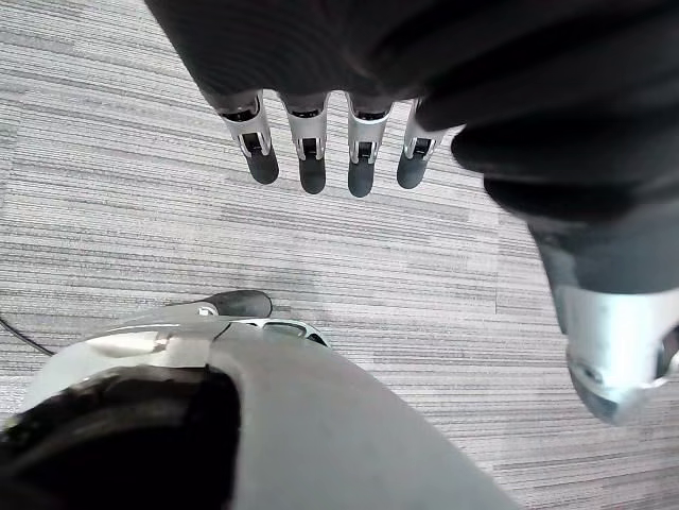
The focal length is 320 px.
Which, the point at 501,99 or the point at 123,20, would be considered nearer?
the point at 501,99

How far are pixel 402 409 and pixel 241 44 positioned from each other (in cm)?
14.7

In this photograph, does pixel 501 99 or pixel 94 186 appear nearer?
pixel 501 99

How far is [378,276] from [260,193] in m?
0.281

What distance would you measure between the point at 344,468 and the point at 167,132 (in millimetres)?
627

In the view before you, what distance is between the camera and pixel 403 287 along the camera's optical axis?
680 mm

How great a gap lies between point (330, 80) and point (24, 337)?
2.163 ft

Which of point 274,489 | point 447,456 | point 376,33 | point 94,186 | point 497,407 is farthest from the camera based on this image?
point 497,407

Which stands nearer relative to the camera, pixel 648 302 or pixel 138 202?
pixel 648 302

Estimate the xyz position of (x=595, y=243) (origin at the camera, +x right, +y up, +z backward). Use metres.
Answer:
(0.054, 0.005, -0.072)

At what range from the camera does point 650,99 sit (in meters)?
0.051

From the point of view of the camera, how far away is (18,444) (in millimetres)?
114

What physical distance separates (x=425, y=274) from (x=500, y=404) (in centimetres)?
33.9

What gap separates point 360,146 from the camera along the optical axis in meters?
0.146

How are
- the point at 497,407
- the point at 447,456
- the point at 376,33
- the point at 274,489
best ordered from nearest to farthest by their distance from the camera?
the point at 376,33 < the point at 274,489 < the point at 447,456 < the point at 497,407

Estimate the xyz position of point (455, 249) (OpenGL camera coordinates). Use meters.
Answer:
(0.235, 0.035, -0.722)

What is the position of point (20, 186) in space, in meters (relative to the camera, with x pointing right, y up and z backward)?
(-0.512, 0.121, -0.499)

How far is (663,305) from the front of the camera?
0.258 ft

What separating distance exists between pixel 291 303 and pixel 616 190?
575 mm

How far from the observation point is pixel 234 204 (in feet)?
1.929

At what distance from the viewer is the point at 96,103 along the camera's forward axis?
1.753 ft

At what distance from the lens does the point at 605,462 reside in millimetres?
801

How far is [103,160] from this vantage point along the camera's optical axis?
532 mm
